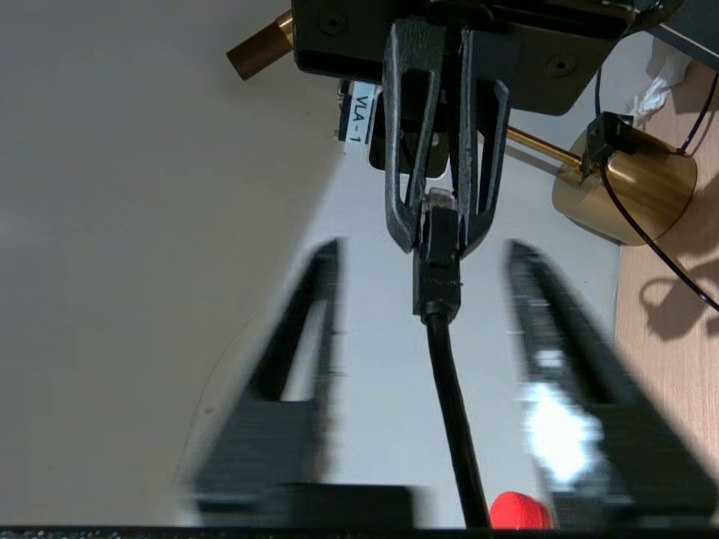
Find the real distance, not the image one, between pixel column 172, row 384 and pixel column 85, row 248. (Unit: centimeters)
15.4 cm.
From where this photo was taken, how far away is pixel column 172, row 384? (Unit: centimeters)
44.0 cm.
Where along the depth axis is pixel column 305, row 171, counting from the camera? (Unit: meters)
0.562 m.
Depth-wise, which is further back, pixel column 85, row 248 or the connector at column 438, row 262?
Pixel column 85, row 248.
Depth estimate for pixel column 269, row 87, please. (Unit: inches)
23.4 in.
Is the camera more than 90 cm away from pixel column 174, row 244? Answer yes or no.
No.
